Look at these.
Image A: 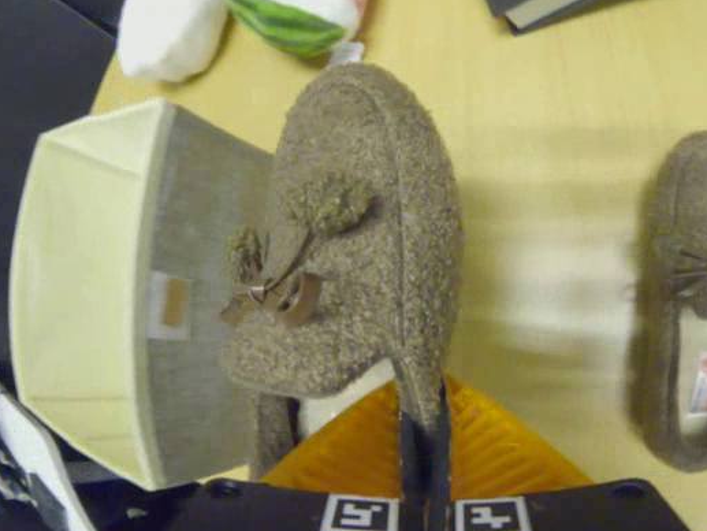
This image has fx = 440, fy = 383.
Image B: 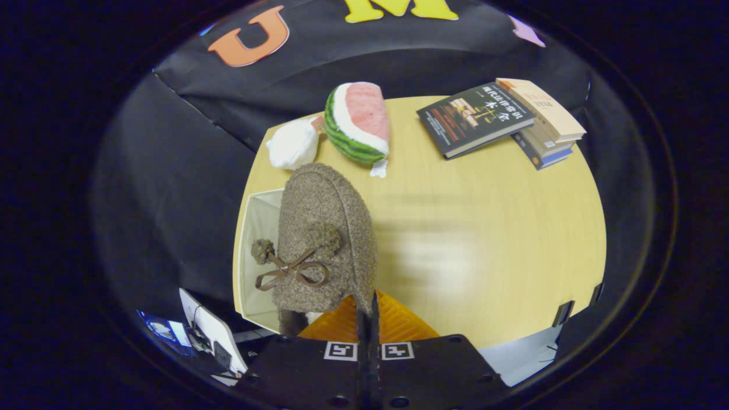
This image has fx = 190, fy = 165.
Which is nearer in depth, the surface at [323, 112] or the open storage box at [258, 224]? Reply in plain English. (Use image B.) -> Looks like the open storage box at [258, 224].
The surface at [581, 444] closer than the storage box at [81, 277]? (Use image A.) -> Yes
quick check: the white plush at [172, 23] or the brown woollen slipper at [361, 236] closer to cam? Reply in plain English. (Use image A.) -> The brown woollen slipper is closer to the camera.
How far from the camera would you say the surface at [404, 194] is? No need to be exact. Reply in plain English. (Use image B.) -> 40 centimeters or so.
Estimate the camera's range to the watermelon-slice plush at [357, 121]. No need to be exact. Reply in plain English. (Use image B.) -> The depth is 36 centimeters.
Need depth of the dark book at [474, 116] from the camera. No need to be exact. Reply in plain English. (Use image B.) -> Somewhere near 34 centimeters.
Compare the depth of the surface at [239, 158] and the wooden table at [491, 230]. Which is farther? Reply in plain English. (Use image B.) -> The more distant is the surface at [239, 158].
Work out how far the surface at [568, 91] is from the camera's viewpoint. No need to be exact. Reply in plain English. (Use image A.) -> Roughly 28 centimeters from the viewpoint.
